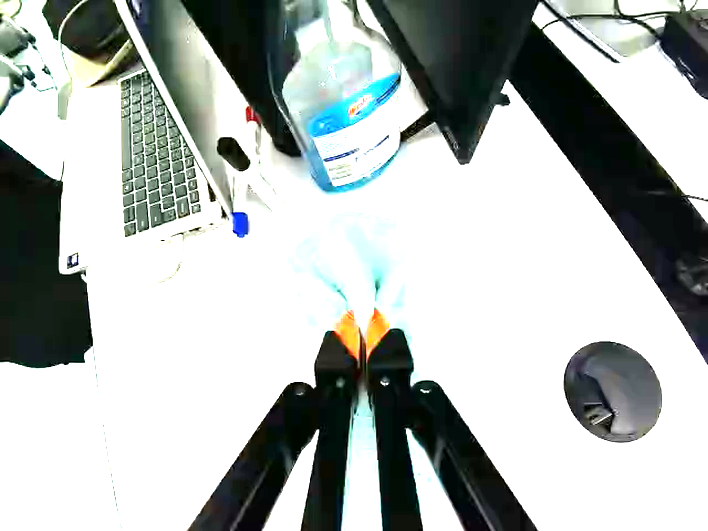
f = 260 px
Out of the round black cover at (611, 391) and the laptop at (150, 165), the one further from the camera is the laptop.
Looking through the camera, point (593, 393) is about 23.8 cm away.
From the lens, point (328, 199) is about 31.9 cm away.
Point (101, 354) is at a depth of 29.6 cm.
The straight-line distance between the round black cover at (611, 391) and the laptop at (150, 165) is 57.6 cm.
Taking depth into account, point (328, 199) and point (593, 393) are 33.3 cm apart.
